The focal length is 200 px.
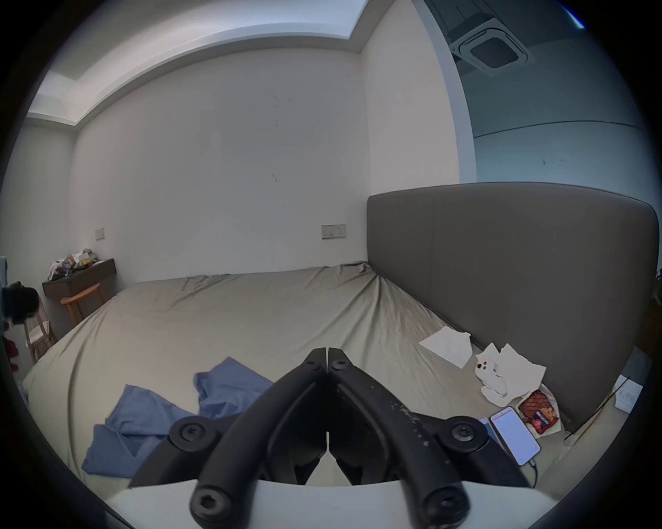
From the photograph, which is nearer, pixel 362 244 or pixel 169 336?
pixel 169 336

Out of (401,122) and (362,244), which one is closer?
(401,122)

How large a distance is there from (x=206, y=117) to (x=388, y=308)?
1709mm

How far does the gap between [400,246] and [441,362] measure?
0.606m

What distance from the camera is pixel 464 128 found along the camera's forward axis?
518mm

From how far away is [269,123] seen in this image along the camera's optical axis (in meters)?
1.085

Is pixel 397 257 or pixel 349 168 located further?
pixel 349 168

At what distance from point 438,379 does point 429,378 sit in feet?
0.080

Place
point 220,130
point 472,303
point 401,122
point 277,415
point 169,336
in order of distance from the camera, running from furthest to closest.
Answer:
point 220,130 > point 401,122 > point 169,336 > point 472,303 > point 277,415

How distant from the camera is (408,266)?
34.56 inches

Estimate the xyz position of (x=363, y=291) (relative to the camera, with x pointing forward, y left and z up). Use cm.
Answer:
(97.3, -16.6, -13.5)

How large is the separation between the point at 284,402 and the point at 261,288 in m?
1.070

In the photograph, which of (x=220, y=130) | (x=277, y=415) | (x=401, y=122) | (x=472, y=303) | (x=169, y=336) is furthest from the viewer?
(x=220, y=130)

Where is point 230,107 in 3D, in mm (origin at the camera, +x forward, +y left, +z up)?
(982, 724, 1130)

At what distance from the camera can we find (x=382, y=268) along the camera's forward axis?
1176mm

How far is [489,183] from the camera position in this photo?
0.403 m

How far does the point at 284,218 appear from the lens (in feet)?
4.224

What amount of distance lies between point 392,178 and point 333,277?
69.8 centimetres

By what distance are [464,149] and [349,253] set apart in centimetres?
103.6

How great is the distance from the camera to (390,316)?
0.732 m

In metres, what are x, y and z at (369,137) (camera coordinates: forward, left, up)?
(1.239, -0.282, 0.944)

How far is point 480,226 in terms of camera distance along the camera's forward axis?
451 millimetres

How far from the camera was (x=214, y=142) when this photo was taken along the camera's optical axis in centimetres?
103.9
